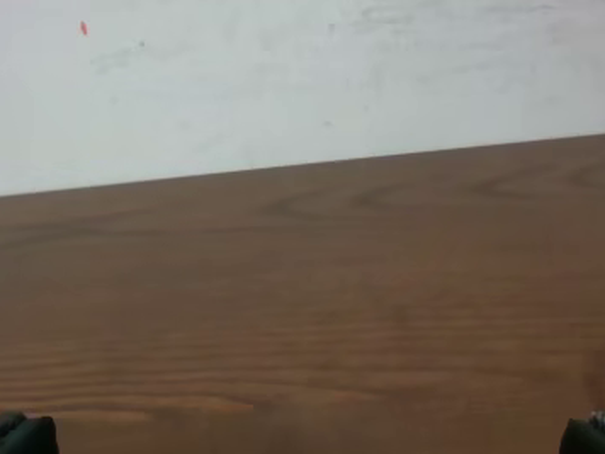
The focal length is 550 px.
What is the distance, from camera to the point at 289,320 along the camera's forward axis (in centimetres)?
37.9

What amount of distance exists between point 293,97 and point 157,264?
21.6cm

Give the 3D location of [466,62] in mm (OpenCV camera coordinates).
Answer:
(161, -161, 544)

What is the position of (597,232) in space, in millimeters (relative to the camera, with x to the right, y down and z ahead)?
(236, 4, 436)

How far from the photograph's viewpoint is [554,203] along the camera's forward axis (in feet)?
1.583

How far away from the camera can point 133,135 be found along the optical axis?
56.8 cm

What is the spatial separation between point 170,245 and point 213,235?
0.124 ft

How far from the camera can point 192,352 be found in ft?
1.185

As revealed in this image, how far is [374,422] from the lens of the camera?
296 mm

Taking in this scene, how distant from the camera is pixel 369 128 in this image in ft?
1.881

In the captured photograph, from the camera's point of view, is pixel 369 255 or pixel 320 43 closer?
pixel 369 255

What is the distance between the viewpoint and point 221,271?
44.1 centimetres

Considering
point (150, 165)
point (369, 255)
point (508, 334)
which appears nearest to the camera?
point (508, 334)

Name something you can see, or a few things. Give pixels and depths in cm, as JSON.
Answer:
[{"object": "plain white wall", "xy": [310, 45], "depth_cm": 53.0}]

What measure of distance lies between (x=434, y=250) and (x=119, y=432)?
0.263 m

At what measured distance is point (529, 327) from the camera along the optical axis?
350mm

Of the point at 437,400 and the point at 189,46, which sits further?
the point at 189,46

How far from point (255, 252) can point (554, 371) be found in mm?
245
